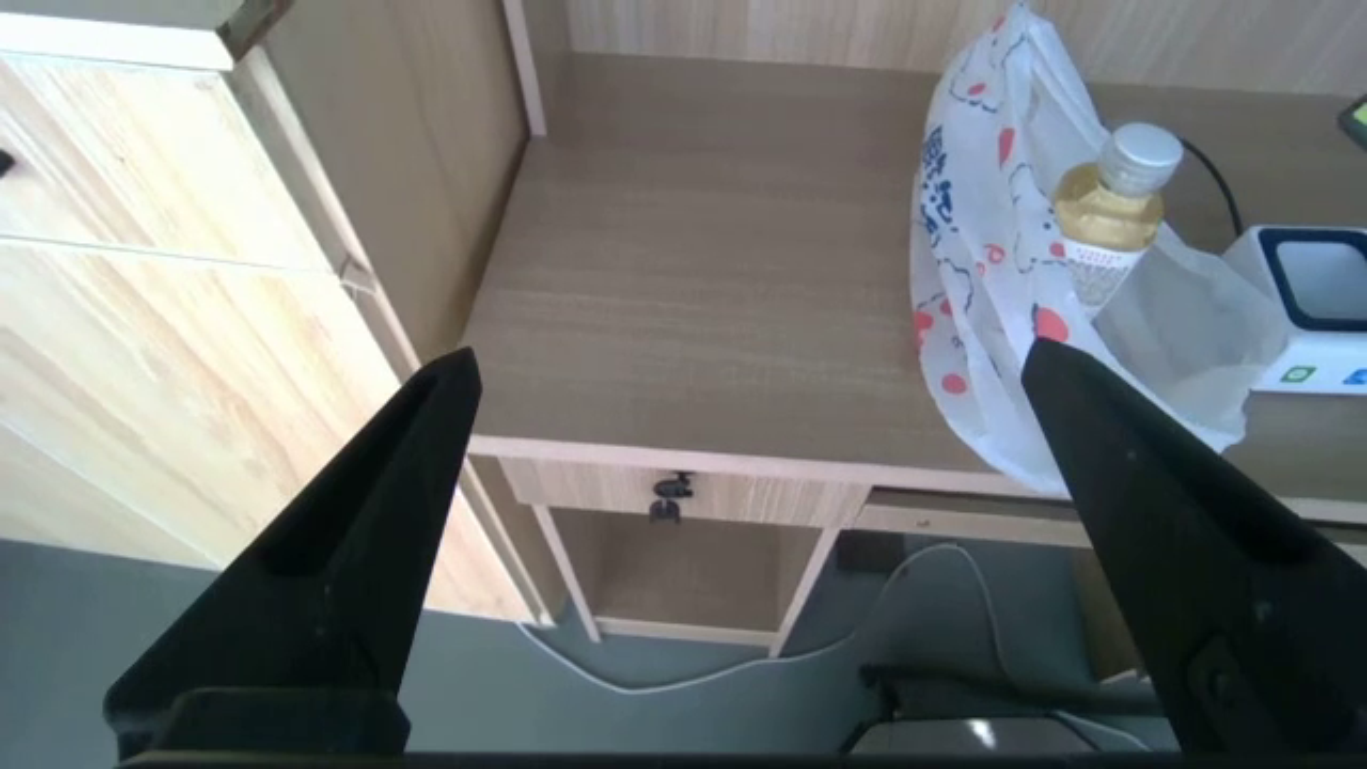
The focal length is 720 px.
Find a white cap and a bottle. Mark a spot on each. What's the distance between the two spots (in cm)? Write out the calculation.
White cap: pixel (1141, 150), depth: about 37.6 cm
Bottle: pixel (1107, 203), depth: about 39.6 cm
Difference in the image plane: about 2.4 cm
Depth difference = 39.6 - 37.6 = 2.0 cm
Distance = sqrt(difference in the image plane^2 + depth difference^2) = sqrt(2.4^2 + 2.0^2) = 3.1 cm
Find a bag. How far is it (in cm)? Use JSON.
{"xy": [1188, 338], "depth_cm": 47.9}
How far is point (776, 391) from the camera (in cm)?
48.6
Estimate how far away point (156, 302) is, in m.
0.450
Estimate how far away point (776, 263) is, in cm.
55.5
